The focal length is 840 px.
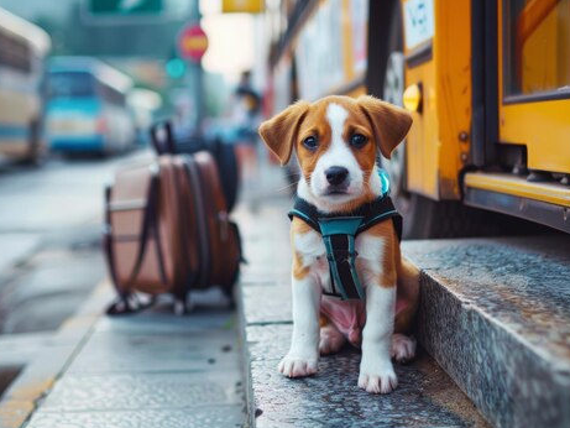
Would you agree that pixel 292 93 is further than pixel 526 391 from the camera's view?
Yes

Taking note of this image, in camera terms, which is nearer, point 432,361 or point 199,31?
point 432,361

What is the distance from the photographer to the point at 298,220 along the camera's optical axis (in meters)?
2.51

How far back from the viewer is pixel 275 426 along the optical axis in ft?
7.18

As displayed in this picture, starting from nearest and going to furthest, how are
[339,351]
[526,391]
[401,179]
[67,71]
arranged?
[526,391] → [339,351] → [401,179] → [67,71]

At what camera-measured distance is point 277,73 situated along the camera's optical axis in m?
16.2

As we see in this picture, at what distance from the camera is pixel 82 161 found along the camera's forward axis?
27.6 m

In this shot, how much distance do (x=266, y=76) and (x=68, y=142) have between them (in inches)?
299

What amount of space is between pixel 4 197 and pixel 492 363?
1165 cm

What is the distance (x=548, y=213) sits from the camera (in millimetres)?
2700

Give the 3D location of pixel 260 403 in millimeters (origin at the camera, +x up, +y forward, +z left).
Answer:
(-530, 2356, 69)

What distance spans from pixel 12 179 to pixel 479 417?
16.1m

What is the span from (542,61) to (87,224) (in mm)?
7103

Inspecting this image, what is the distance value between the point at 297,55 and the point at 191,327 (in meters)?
6.93

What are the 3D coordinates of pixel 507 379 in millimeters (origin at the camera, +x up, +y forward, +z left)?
(-361, 1847, -486)

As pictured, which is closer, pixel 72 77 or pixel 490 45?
pixel 490 45

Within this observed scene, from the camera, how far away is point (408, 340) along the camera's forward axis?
2686 millimetres

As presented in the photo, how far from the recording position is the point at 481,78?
3.34m

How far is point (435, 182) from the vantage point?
3452 mm

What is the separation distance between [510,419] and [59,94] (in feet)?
85.6

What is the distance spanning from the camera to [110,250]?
458 centimetres

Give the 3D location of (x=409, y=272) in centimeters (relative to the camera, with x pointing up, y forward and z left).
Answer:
(-19, 269, -40)

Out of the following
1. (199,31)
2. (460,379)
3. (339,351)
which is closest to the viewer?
(460,379)
